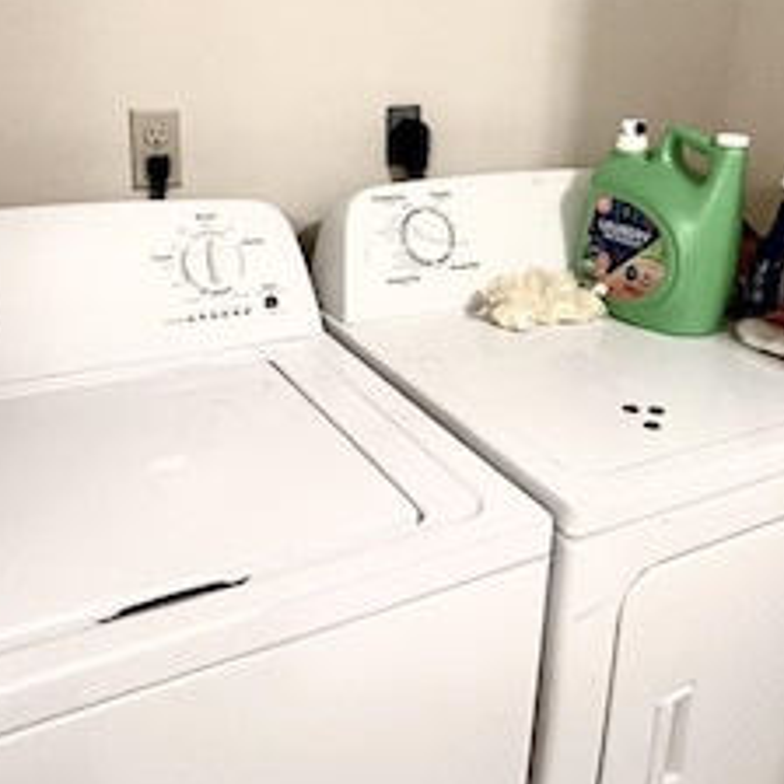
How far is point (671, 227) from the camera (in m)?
1.543
